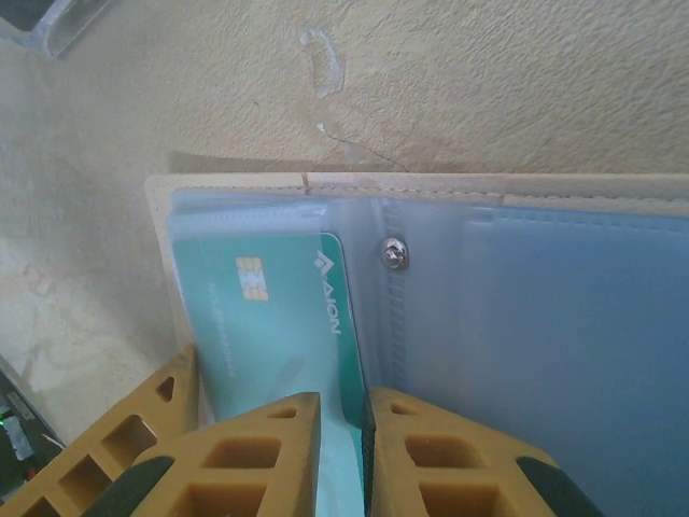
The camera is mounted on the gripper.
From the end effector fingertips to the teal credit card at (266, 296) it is three centimetres.
